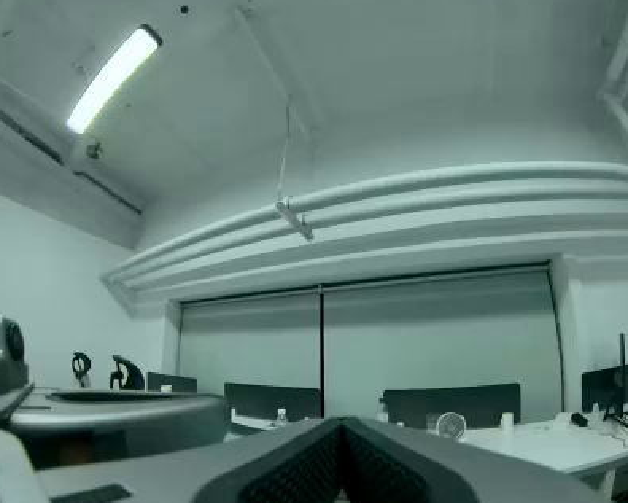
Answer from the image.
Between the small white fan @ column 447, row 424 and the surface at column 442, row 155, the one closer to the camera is the small white fan @ column 447, row 424.
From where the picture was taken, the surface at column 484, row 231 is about 5 feet away.
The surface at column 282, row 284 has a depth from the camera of 6 feet.
